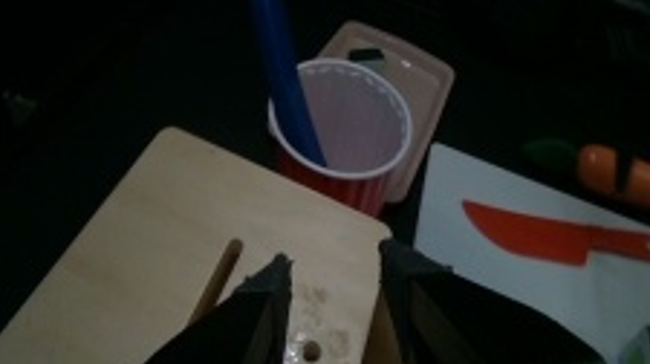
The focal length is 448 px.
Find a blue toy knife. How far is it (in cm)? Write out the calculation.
Position in the image: (281, 53)
Endpoints: (267, 78), (295, 72)
Size in the image = √((295 - 267)² + (78 - 72)²) = 29 px
Real size ≈ 1.9 cm
Depth = focal length × real size / size in the image = 448 × 1.9 / 29 = 29.4 cm
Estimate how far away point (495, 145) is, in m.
0.47
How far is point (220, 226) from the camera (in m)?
0.23
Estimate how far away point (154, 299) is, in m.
0.20
